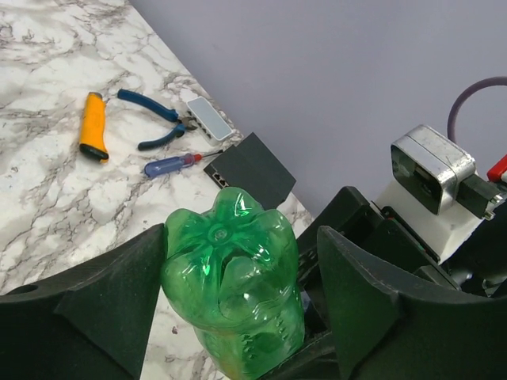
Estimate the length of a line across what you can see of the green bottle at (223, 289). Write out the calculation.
Actual size ≈ 5.5 cm
Endpoints: (178, 313), (297, 253)
Size in pixels = √((297 - 178)² + (313 - 253)²) = 133 px
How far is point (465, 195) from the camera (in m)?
0.173
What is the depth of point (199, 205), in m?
0.536
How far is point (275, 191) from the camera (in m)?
0.671
